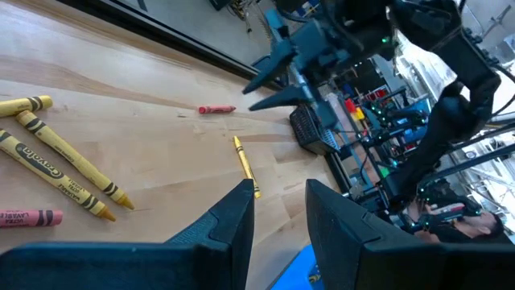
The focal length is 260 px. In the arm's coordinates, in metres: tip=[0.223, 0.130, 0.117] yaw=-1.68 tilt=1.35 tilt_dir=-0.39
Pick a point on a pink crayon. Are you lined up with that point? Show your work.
Pink crayon: pixel (13, 217)
Spot straight below the gripper: (107, 278)
Offset right in the image ≈ -0.062 m
Offset up in the image ≈ 0.008 m
Image right, in the arm's axes = (cos(yaw), sin(yaw)) = (cos(-1.68), sin(-1.68)) = (-0.109, -0.994)
Image up, in the arm's axes = (-sin(yaw), cos(yaw)) = (0.994, -0.109)
Move = offset right · image right + offset up · image up = -0.062 · (-0.109, -0.994) + 0.008 · (0.994, -0.109) = (0.015, 0.061) m
Goal = tip + move = (0.223, 0.130) + (0.015, 0.061) = (0.238, 0.191) m
Length of the move = √(0.015² + 0.061²) = 0.063 m
Lined up (within 0.02 m)? 0.063 ≥ 0.02, so no
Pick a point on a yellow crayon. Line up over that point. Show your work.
Yellow crayon: pixel (27, 119)
Spot straight below the gripper: (107, 278)
Offset right in the image ≈ -0.093 m
Offset up in the image ≈ 0.064 m
Image right, in the arm's axes = (cos(yaw), sin(yaw)) = (cos(-1.68), sin(-1.68)) = (-0.109, -0.994)
Image up, in the arm's axes = (-sin(yaw), cos(yaw)) = (0.994, -0.109)
Move = offset right · image right + offset up · image up = -0.093 · (-0.109, -0.994) + 0.064 · (0.994, -0.109) = (0.074, 0.085) m
Goal = tip + move = (0.223, 0.130) + (0.074, 0.085) = (0.297, 0.215) m
Length of the move = √(0.074² + 0.085²) = 0.113 m
Lined up before the move (within 0.02 m)? 0.113 ≥ 0.02, so no
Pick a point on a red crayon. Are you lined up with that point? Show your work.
Red crayon: pixel (210, 109)
Spot straight below the gripper: (107, 278)
Offset right in the image ≈ 0.034 m
Offset up in the image ≈ 0.232 m
Image right, in the arm's axes = (cos(yaw), sin(yaw)) = (cos(-1.68), sin(-1.68)) = (-0.109, -0.994)
Image up, in the arm's axes = (-sin(yaw), cos(yaw)) = (0.994, -0.109)
Move = offset right · image right + offset up · image up = 0.034 · (-0.109, -0.994) + 0.232 · (0.994, -0.109) = (0.227, -0.059) m
Goal = tip + move = (0.223, 0.130) + (0.227, -0.059) = (0.450, 0.071) m
Length of the move = √(0.227² + (-0.059)²) = 0.235 m
Lined up (within 0.02 m)? 0.235 ≥ 0.02, so no
